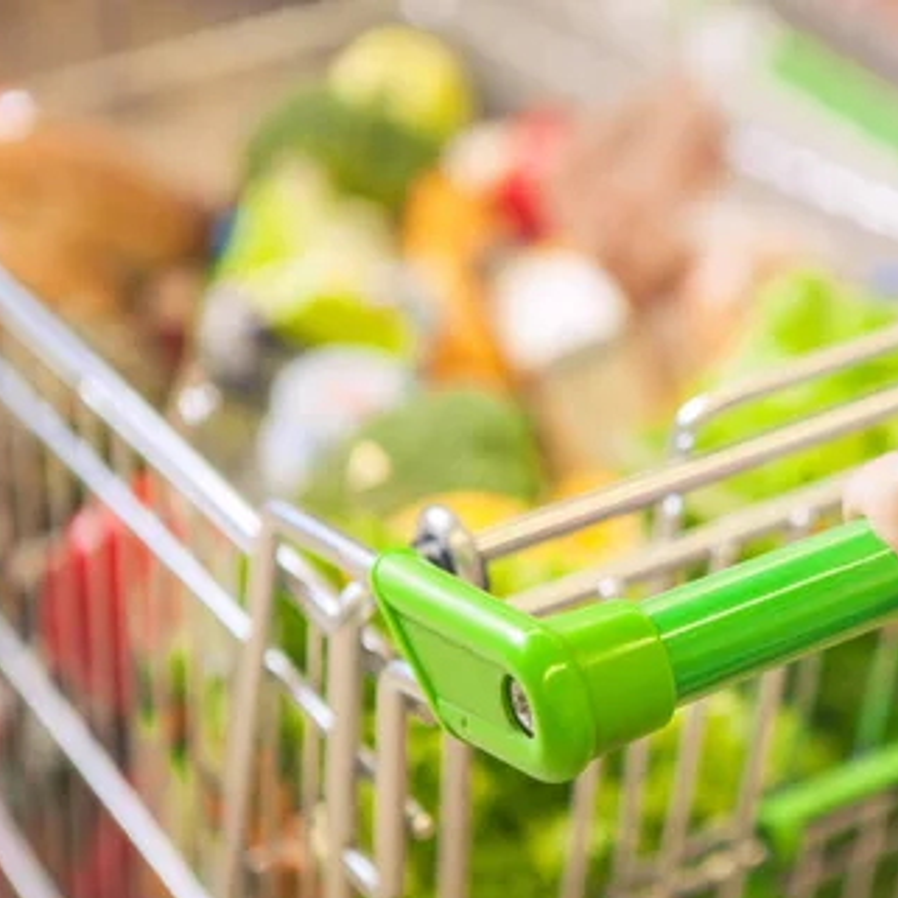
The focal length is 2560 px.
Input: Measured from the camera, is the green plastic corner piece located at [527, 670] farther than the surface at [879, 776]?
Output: No
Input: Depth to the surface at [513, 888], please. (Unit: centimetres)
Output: 87.6 centimetres
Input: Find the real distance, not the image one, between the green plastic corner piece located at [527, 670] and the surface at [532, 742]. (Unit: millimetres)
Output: 22 millimetres
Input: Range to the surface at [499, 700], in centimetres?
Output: 66.2 centimetres
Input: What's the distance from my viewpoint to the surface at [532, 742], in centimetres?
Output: 65.2 centimetres
